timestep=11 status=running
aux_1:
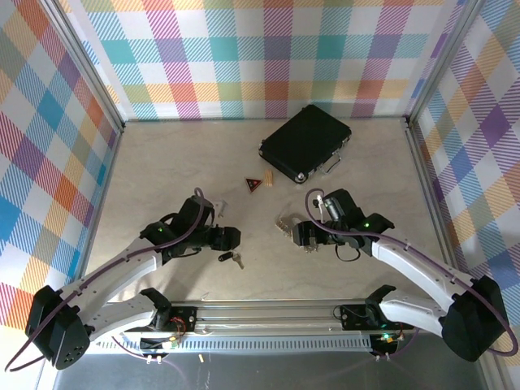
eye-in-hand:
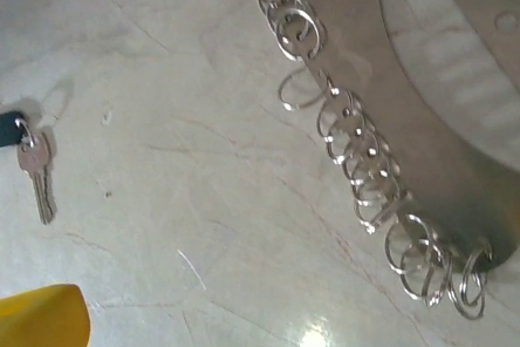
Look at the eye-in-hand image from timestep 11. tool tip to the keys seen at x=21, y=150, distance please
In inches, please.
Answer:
I estimate 10.0 inches.
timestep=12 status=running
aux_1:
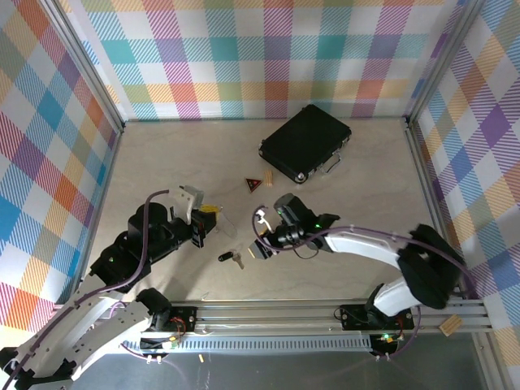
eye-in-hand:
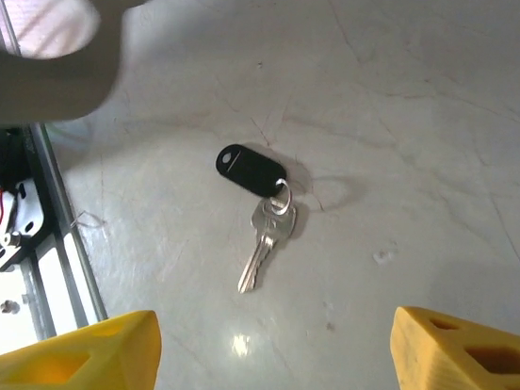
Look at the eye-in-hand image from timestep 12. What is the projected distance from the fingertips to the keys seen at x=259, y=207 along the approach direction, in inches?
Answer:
Something like 4.4 inches.
